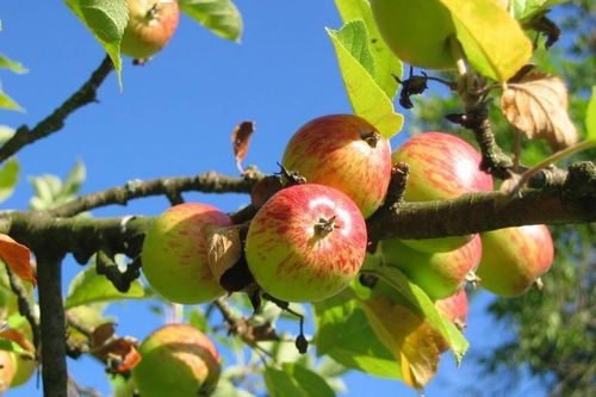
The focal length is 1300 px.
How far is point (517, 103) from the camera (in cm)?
63.7
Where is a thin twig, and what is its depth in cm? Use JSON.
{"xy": [156, 190], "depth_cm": 94.2}
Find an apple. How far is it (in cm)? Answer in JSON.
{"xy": [305, 243], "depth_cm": 66.6}
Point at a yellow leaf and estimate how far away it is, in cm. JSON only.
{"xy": [405, 339], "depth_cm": 81.3}
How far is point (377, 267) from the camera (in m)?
0.80
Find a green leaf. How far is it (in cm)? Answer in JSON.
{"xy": [364, 87], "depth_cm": 70.6}
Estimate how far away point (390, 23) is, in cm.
68.0
